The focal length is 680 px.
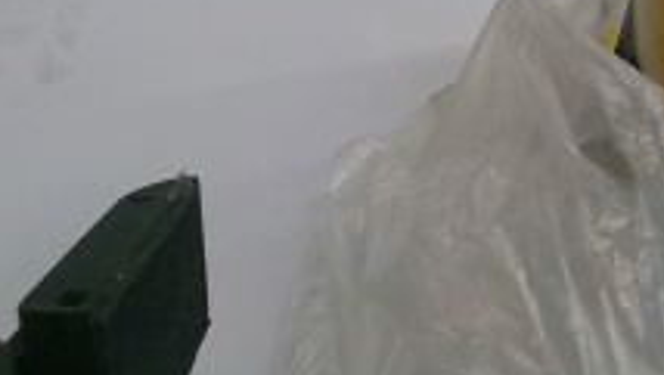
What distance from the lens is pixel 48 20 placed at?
282 millimetres

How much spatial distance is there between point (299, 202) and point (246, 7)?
11.8cm

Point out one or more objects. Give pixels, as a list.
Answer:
- plastic bag (519, 336)

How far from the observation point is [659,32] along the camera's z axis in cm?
13.7

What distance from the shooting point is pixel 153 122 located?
0.25 metres

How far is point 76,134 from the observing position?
0.24m

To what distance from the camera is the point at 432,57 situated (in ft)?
1.00

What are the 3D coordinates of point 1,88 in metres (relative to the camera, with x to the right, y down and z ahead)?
(-0.122, -0.037, 0.252)

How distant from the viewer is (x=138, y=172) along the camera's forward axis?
0.23 meters

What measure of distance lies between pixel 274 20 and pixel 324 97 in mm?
55

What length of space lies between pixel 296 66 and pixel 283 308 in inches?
4.67

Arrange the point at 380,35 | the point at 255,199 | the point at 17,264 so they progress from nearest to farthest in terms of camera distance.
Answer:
the point at 17,264 → the point at 255,199 → the point at 380,35

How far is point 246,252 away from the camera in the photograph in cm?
21.8

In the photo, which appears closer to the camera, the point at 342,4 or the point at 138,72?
the point at 138,72

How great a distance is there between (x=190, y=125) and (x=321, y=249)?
0.07 m

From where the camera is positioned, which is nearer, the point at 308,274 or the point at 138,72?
the point at 308,274

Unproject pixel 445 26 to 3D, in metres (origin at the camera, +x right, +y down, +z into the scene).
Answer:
(0.055, -0.078, 0.324)

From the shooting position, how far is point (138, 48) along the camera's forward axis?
10.97 inches
